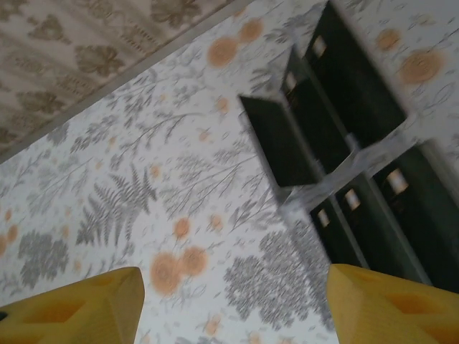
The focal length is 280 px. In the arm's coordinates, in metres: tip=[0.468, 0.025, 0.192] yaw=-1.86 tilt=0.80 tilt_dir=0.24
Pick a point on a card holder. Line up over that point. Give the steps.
Card holder: at (423, 204)
Going straight down, the gripper lands at: (325, 251)
Error right in the image ≈ 0.065 m
Error up in the image ≈ 0.028 m
Image right, in the arm's axes = (cos(yaw), sin(yaw)) = (cos(-1.86), sin(-1.86)) = (-0.285, -0.958)
Image up, in the arm's axes = (-sin(yaw), cos(yaw)) = (0.958, -0.285)
Move = error right × image right + error up × image up = 0.065 × (-0.285, -0.958) + 0.028 × (0.958, -0.285) = (0.008, -0.070) m
Target = tip + move = (0.468, 0.025) + (0.008, -0.070) = (0.476, -0.045) m
Length of the move = √(0.008² + (-0.070)²) = 0.070 m
Lined up to begin with (within 0.02 m)? 0.070 ≥ 0.02, so no
